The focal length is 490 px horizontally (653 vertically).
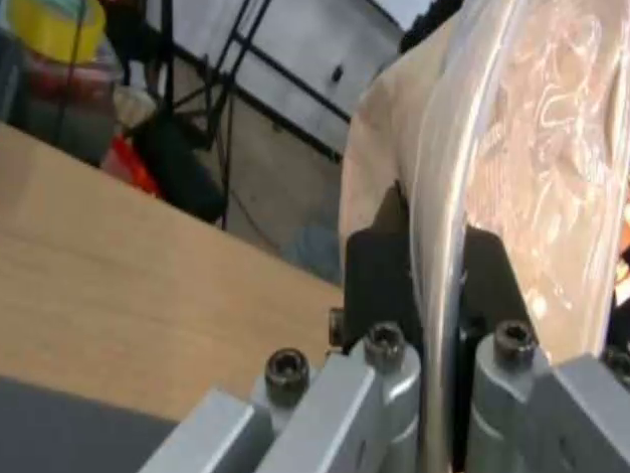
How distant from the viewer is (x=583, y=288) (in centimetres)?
17.6

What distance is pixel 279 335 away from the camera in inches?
23.03

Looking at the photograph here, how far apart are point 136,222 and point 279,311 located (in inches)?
7.07

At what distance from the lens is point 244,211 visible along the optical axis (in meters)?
2.33

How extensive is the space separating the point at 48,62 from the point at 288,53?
7.543ft

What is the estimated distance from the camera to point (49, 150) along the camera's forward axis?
0.56m

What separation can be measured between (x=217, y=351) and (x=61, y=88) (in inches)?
17.17

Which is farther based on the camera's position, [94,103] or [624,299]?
[624,299]

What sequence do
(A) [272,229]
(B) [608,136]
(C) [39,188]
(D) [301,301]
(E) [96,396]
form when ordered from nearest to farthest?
(B) [608,136] < (E) [96,396] < (C) [39,188] < (D) [301,301] < (A) [272,229]

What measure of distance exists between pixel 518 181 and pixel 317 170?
2923mm

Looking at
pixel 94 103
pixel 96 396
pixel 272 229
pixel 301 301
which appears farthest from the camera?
pixel 272 229

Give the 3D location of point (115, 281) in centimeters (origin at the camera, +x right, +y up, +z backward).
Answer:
(-19.2, -3.2, -50.0)

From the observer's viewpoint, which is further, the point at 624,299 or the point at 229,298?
the point at 624,299

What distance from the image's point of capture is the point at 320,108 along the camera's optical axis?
3.09 metres

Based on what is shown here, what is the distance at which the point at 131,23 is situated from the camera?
2242 millimetres

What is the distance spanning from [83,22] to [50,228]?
15.05 inches

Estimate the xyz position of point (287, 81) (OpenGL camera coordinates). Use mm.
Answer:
(-154, 705, -2991)

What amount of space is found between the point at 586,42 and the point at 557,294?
7.0cm

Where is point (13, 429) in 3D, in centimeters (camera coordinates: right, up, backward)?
(-20.9, -10.1, -36.8)

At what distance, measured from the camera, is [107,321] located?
0.47 metres

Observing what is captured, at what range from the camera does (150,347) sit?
1.554 feet

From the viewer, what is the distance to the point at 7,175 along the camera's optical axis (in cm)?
50.4

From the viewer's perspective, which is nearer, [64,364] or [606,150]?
[606,150]
